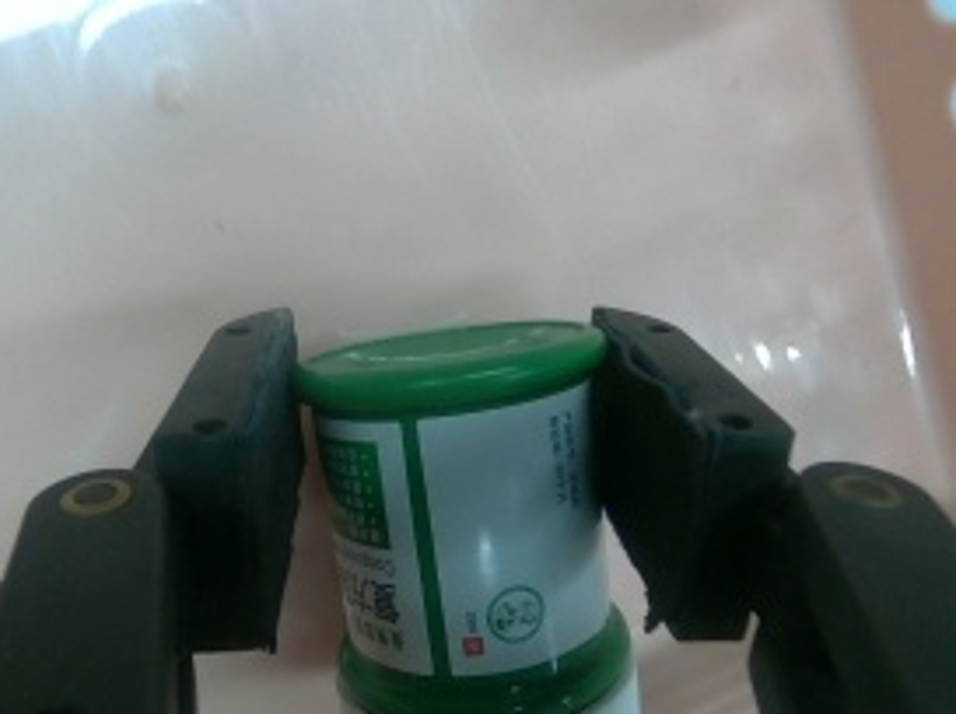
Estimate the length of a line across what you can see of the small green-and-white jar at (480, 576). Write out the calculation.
True span: about 3.4 cm
Edge pixels: (341, 590), (602, 564)
Apparent span = sqrt((602 - 341)^2 + (590 - 564)^2) = 262 px
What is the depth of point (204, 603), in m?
0.08
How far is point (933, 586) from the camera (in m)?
0.06
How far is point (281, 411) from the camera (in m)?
0.09
